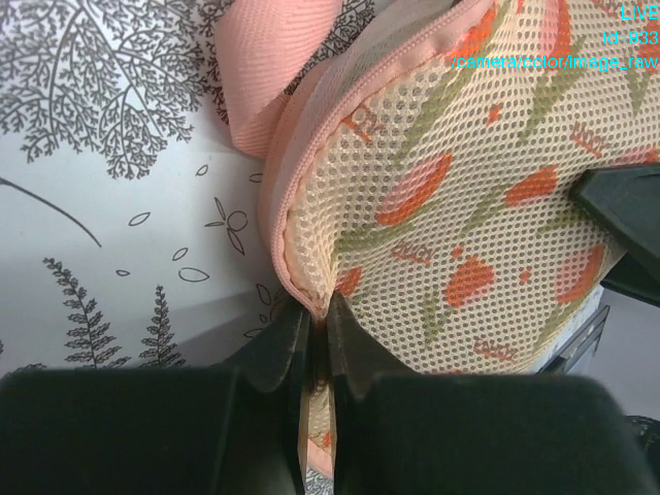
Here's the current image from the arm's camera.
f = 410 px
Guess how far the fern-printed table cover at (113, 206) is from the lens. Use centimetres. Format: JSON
{"answer_cm": 9.9}
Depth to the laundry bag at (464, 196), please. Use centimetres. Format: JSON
{"answer_cm": 14.0}
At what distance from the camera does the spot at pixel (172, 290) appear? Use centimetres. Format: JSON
{"answer_cm": 11.6}
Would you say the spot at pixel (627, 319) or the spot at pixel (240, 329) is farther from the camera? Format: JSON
{"answer": "spot at pixel (627, 319)"}
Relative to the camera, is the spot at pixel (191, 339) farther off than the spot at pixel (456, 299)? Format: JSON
{"answer": false}
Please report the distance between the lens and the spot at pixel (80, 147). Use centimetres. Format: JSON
{"answer_cm": 9.1}
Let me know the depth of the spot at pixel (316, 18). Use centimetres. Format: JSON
{"answer_cm": 11.8}
